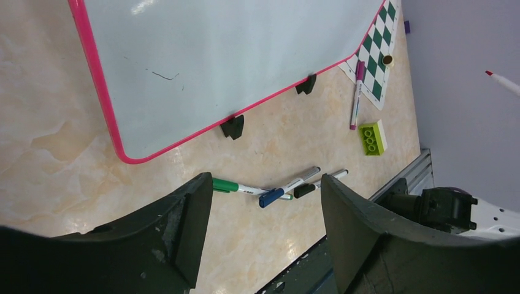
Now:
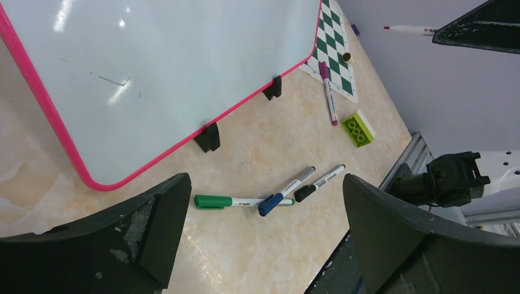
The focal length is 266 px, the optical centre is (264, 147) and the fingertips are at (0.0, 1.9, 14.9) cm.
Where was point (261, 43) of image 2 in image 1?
[309, 44]
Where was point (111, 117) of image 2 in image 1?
[154, 104]
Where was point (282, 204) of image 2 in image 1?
[281, 198]
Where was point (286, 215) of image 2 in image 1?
[281, 207]
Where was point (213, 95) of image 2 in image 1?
[247, 89]
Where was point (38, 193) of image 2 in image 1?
[76, 150]
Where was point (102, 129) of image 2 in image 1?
[143, 115]
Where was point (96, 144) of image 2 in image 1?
[135, 127]
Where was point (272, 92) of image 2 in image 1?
[303, 88]
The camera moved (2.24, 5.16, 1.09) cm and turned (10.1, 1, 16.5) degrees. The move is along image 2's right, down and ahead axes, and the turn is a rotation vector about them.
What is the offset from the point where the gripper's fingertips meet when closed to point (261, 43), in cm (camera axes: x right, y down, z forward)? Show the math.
In image 1: (309, 44)
Lens distortion: small
Without the rotation = (309, 44) rotated by (-10.1, -1, -16.5) degrees = (279, 87)
Shift in y = 87 - 43 = 44 px
Pixels from centre = 87 - 147 = -60 px
Depth = (focal length · move down - pixels from centre · move ahead) / shift = (266 · 5.16 - (-60) · 1.09) / 44 = (1372.56 - (-65.4)) / 44 = 1437.96 / 44 = 32.7 cm
Right of the camera = (x - centre x) · depth / focal length = (261 - 264) · 32.7 / 266 = -0.4 cm
Down from the camera = (y - centre y) · depth / focal length = (43 - 147) · 32.7 / 266 = -12.8 cm
From the fingertips = (right, down, depth) - fingertips = (-0.4, -12.8, 32.7) - (0.0, 1.9, 14.9) = (-0.4, -14.7, 17.8) cm
If I closed now, would that point be between the fingertips? no
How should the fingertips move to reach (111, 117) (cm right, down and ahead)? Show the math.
In image 1: (154, 104)
Lens distortion: small
Without the rotation = (154, 104) rotated by (-10.1, -1, -16.5) degrees = (148, 184)
Shift in y = 184 - 117 = 67 px
Pixels from centre = 184 - 147 = 37 px
Depth = (focal length · move down - pixels from centre · move ahead) / shift = (266 · 5.16 - 37 · 1.09) / 67 = (1372.56 - 40.33) / 67 = 1332.23 / 67 = 19.9 cm
Right of the camera = (x - centre x) · depth / focal length = (111 - 264) · 19.9 / 266 = -11.4 cm
Down from the camera = (y - centre y) · depth / focal length = (117 - 147) · 19.9 / 266 = -2.2 cm
From the fingertips = (right, down, depth) - fingertips = (-11.4, -2.2, 19.9) - (0.0, 1.9, 14.9) = (-11.4, -4.1, 5.0) cm
If I closed now, would that point be between the fingertips? no
